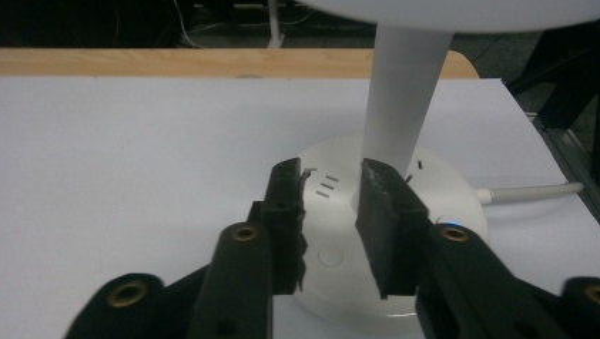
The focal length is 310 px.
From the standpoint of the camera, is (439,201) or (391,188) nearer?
(391,188)

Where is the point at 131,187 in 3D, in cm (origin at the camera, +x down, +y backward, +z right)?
(1.3, -22.0, -12.0)

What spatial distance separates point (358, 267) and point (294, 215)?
84 mm

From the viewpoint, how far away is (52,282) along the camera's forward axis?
17.5 cm

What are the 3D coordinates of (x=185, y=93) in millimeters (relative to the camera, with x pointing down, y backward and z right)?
(-73, -295, -109)

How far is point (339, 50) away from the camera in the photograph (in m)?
0.382

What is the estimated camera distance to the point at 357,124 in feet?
0.846

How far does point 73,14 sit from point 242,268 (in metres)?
1.498

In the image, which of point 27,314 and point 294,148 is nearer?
point 27,314

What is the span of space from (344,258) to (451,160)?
13.1 centimetres

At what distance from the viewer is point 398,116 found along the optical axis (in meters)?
0.113

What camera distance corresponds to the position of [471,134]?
0.806 ft

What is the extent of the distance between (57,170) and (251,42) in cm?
155.1

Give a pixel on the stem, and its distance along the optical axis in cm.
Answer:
[402, 90], 10.6 cm

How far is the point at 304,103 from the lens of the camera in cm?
27.9

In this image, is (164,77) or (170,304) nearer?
(170,304)

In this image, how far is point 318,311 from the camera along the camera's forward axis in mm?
148

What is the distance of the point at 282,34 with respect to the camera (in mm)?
1613
